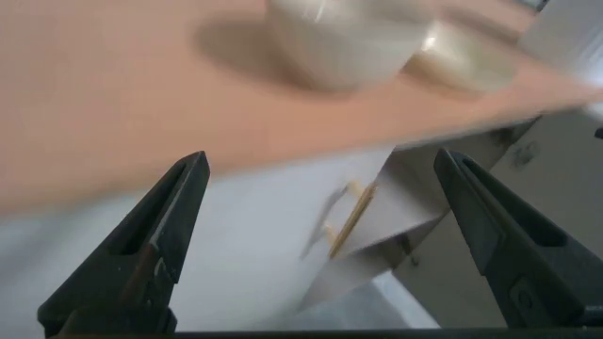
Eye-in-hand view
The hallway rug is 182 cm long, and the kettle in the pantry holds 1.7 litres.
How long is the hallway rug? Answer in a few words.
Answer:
182 cm
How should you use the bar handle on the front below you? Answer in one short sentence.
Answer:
Close your jaws around the middle of the bar and pull gently outward.
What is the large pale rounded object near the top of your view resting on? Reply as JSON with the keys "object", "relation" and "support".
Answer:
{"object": "large pale rounded object", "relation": "on", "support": "orange-brown surface"}
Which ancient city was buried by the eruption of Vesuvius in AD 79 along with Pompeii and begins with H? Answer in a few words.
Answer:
Herculaneum
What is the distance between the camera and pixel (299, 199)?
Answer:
0.308 metres
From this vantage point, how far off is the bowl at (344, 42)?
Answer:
0.205 metres
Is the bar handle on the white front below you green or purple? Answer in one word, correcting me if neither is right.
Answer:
Golden
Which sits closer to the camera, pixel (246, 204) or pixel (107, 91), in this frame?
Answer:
Pixel (107, 91)
